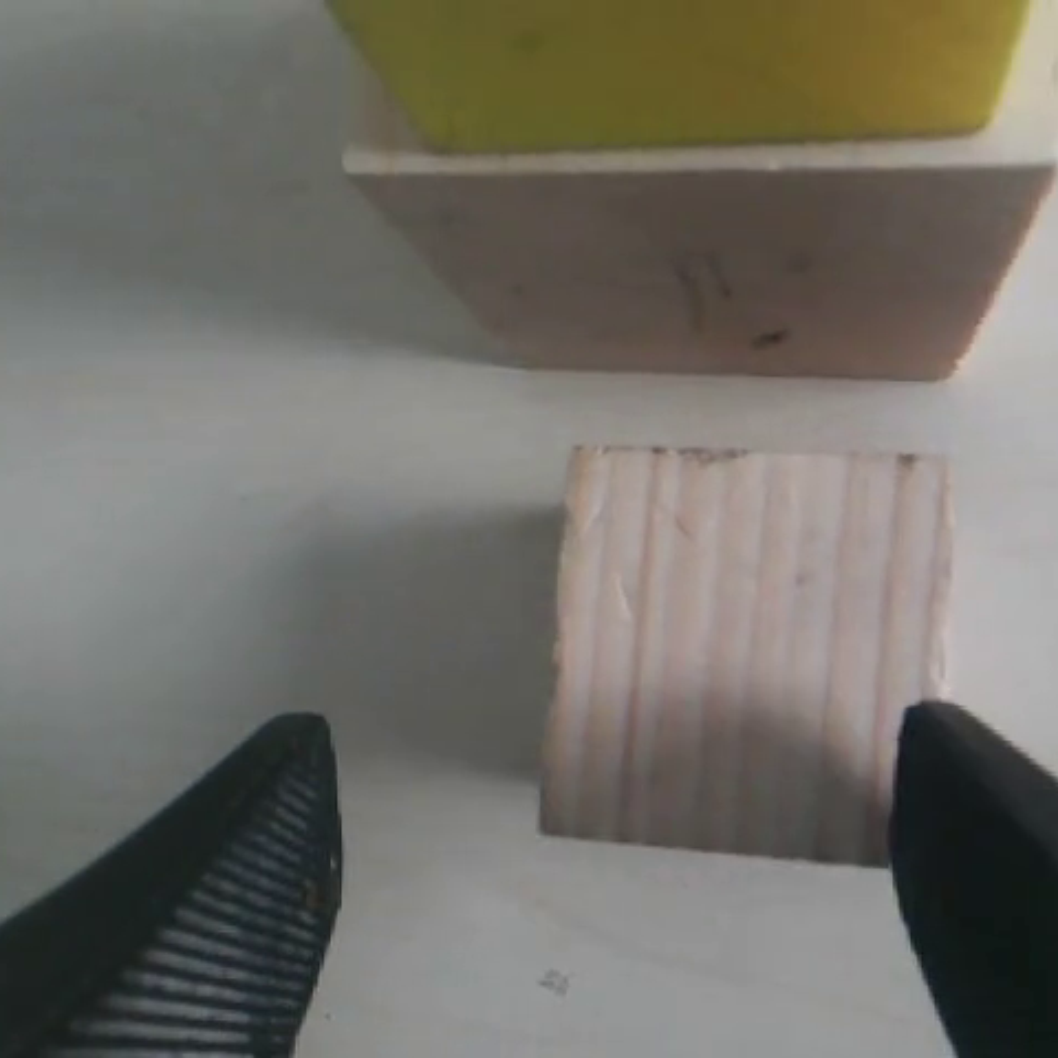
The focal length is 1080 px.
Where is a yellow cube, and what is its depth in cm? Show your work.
Position in the image: (490, 76)
Endpoints: (380, 76), (1003, 76)
Apparent size = 1003 - 380 = 623 px
Actual size ≈ 5.7 cm
Depth = focal length * actual size / apparent size = 1080 * 5.7 / 623 = 9.9 cm
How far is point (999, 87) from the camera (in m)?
0.100
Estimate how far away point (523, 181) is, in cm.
11.9
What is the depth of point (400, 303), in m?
0.206
